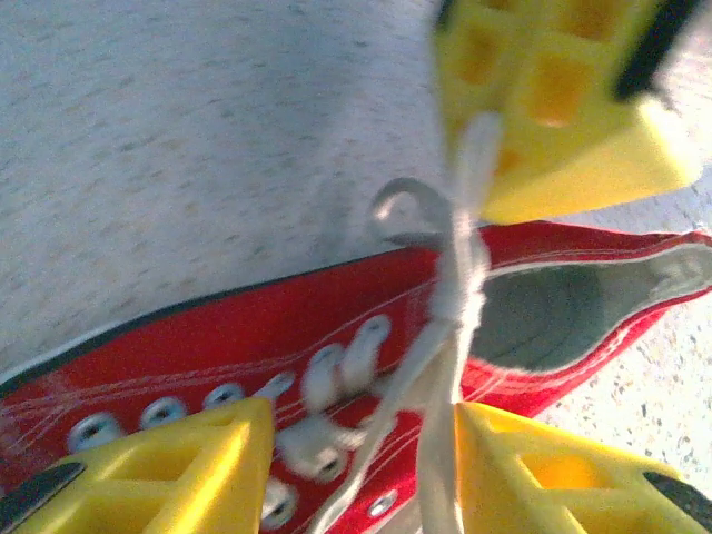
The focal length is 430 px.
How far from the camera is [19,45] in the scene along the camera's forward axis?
0.160 metres

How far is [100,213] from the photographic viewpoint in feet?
0.505

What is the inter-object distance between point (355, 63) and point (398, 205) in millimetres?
69

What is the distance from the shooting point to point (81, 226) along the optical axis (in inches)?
5.95

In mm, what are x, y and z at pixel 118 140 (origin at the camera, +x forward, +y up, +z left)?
(161, 47, 89)

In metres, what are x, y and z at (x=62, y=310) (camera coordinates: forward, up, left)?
(0.144, -0.015, 0.098)

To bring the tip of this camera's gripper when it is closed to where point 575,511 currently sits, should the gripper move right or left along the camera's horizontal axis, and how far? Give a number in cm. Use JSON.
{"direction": "right", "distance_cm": 2.8}

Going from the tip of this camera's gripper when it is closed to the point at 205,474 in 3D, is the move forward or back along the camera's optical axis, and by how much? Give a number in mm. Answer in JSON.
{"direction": "back", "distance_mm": 31}

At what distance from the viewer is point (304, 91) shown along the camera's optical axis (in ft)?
0.610

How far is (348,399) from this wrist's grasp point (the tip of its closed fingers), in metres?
0.022

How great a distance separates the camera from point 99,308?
147 mm

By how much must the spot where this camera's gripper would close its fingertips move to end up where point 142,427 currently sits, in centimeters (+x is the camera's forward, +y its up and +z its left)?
(1.9, -0.8, 5.7)

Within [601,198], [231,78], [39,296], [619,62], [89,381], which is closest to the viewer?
[619,62]

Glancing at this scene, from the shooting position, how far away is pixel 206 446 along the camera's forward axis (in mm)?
70

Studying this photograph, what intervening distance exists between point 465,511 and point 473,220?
0.056 metres

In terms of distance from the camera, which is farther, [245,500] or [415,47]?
[415,47]

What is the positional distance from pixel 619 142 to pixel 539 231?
66mm

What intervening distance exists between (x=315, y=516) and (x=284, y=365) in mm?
40

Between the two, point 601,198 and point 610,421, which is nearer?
point 601,198

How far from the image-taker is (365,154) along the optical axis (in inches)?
7.36

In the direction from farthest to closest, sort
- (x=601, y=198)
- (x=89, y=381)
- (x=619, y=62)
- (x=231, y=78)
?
(x=231, y=78), (x=89, y=381), (x=601, y=198), (x=619, y=62)

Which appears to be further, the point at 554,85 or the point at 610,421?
the point at 610,421

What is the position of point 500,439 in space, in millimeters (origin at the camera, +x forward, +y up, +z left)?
(72, -29, -24)

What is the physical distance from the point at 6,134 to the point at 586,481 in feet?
0.649

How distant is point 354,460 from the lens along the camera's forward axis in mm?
110

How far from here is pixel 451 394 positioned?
3.68 inches

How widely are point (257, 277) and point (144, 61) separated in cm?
9.8
